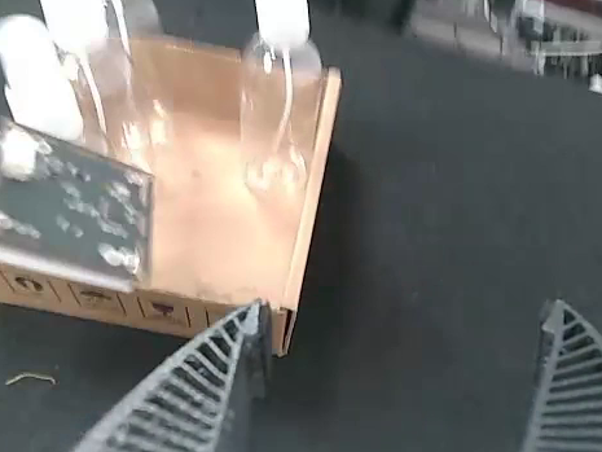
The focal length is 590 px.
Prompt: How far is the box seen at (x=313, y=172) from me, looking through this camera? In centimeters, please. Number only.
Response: 29

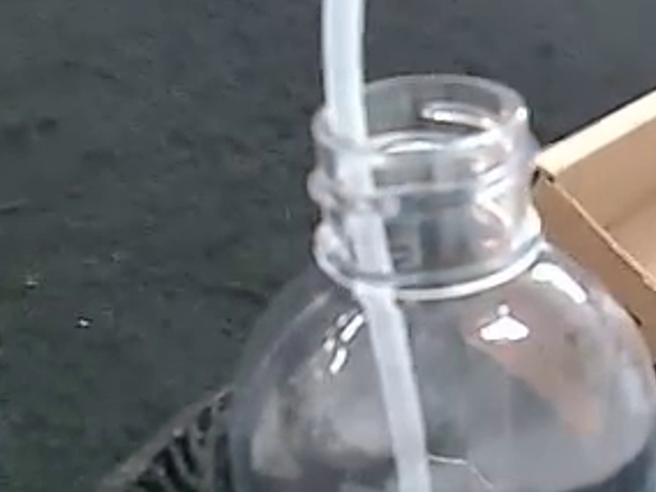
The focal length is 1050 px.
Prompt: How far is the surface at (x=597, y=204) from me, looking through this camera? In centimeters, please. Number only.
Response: 28

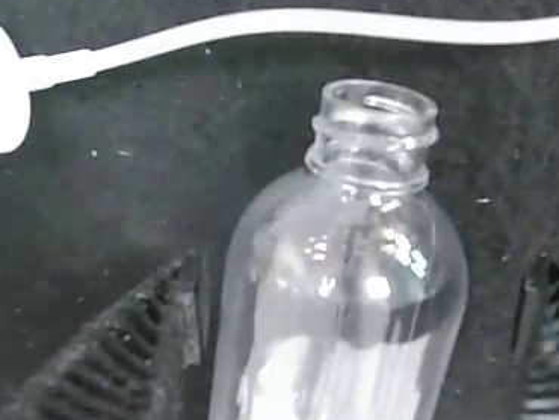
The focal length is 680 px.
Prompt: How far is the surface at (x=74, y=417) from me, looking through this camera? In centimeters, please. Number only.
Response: 9

